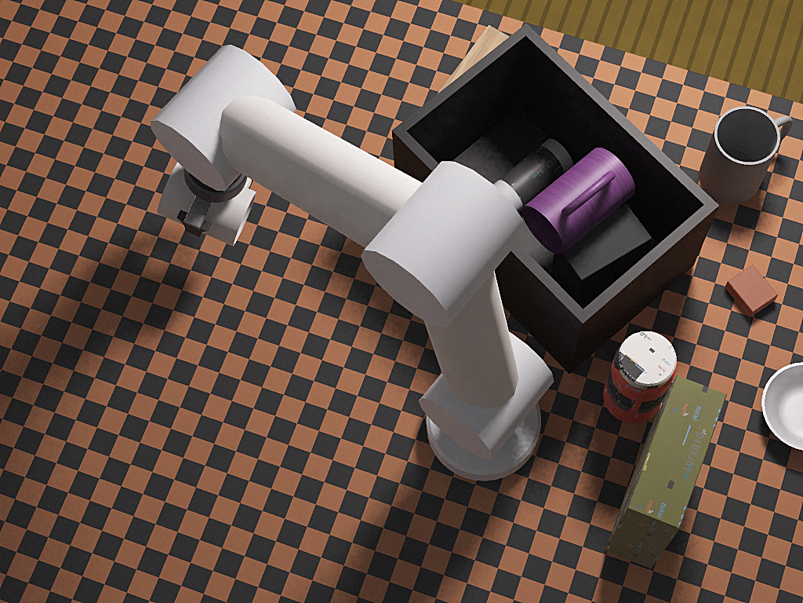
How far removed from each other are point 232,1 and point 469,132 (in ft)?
1.20

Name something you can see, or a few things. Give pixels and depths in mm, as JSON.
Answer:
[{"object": "bottle", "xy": [535, 173], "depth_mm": 1715}, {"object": "block", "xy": [751, 290], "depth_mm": 1686}]

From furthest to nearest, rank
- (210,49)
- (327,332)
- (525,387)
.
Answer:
(210,49), (327,332), (525,387)

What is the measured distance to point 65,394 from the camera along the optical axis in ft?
5.52

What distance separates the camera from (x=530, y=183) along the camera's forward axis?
5.621 ft

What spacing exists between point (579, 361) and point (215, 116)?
0.53m

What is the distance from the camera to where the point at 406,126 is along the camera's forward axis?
1.60 metres

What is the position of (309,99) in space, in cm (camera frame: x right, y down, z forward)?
(-11.3, -24.9, 181.0)

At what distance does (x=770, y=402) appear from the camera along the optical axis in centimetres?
164.6

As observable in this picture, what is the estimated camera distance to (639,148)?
1.60m

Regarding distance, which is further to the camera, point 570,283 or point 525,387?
point 570,283

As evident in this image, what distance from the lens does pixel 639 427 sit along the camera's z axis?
165.2 centimetres

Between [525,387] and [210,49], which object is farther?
[210,49]

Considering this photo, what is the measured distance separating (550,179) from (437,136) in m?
0.15

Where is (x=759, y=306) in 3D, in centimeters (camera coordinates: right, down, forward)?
(40.9, 0.6, 167.9)

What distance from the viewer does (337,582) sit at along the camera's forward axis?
1599 millimetres

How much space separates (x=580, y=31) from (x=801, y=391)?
134.4 cm

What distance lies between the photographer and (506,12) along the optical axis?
2.86 metres
